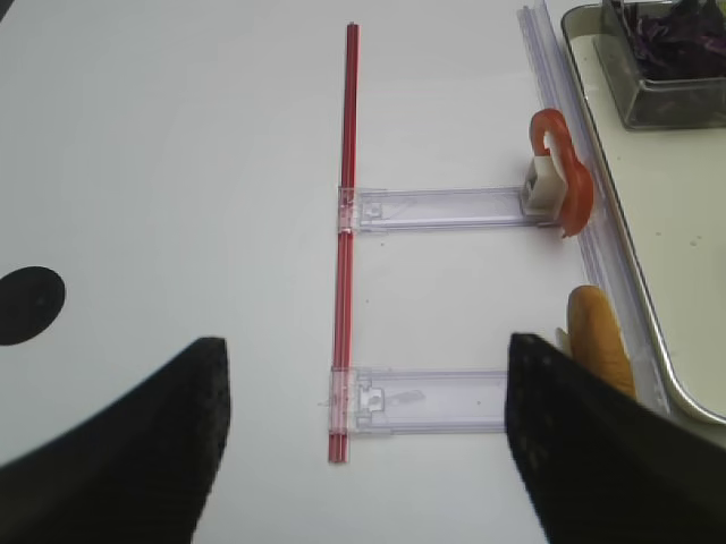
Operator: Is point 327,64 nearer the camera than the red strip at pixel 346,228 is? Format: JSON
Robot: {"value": false}
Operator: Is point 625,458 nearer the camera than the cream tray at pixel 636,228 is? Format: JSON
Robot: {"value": true}
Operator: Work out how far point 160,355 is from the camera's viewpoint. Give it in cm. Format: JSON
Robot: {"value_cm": 34.4}
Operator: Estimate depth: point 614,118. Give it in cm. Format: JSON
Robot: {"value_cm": 43.4}
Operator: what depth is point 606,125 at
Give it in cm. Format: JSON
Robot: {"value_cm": 43.1}
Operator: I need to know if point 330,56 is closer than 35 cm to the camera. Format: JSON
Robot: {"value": false}
